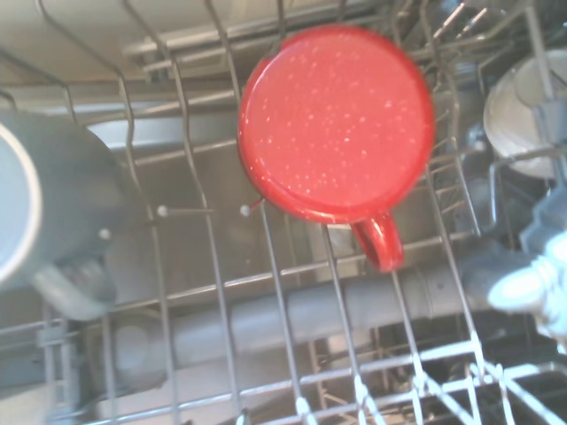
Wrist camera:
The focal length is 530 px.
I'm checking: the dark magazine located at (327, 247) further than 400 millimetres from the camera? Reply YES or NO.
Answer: no dark magazine visible
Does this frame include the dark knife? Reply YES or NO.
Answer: NO
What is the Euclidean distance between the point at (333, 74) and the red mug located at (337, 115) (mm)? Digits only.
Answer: 17
